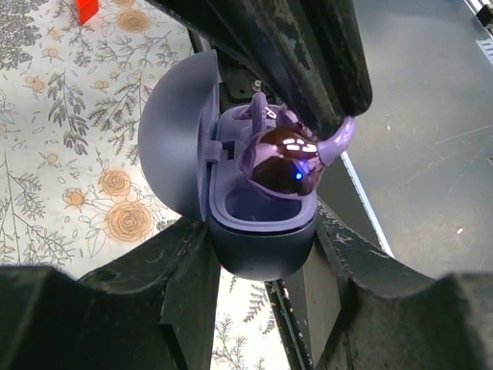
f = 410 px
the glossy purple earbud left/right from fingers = right 0.6 centimeters
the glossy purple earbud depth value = 9.0 centimeters
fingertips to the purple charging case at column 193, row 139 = 5.9 centimeters
